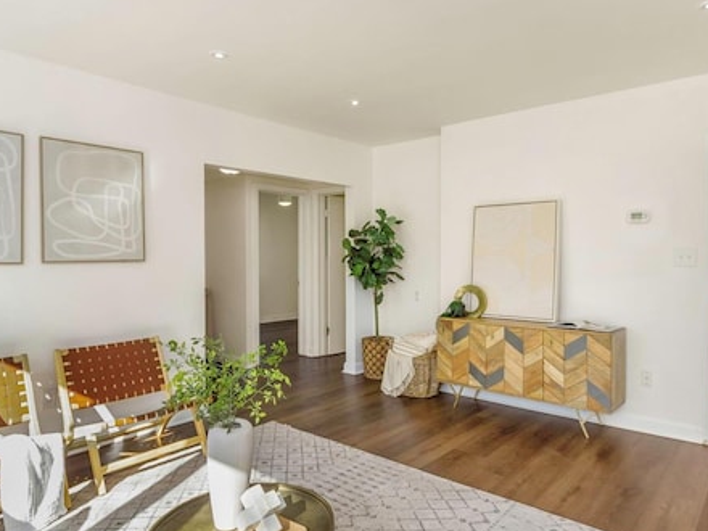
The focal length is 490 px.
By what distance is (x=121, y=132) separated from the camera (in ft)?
12.6

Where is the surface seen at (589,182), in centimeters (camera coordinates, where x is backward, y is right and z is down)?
(-398, 198, -69)

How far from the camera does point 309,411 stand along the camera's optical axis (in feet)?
14.5

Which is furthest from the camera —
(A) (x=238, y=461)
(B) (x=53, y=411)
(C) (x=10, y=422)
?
(B) (x=53, y=411)

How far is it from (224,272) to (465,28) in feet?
15.1

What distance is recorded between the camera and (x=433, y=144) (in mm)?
5362

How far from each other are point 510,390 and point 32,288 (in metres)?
3.59

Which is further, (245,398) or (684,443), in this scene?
(684,443)

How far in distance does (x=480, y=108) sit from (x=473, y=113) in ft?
0.51

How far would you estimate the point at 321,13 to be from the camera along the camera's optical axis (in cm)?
267

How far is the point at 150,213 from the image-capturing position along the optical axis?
4022mm

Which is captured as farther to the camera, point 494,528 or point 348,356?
point 348,356

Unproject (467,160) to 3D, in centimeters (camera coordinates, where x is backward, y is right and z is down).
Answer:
(-476, 113, -104)

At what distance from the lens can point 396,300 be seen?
5749mm

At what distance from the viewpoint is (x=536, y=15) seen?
2.61 meters

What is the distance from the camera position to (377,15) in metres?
2.67

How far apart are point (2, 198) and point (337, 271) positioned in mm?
4114

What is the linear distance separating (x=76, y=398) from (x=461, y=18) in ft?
10.7

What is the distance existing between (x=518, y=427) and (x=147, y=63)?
3845 mm

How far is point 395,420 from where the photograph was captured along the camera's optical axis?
4110 millimetres

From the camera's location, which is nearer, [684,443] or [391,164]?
[684,443]

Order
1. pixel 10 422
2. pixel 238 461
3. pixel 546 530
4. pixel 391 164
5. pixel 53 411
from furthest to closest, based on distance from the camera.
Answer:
pixel 391 164 > pixel 53 411 > pixel 10 422 > pixel 546 530 > pixel 238 461

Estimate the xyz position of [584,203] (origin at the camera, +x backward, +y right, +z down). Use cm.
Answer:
(-401, 196, -52)
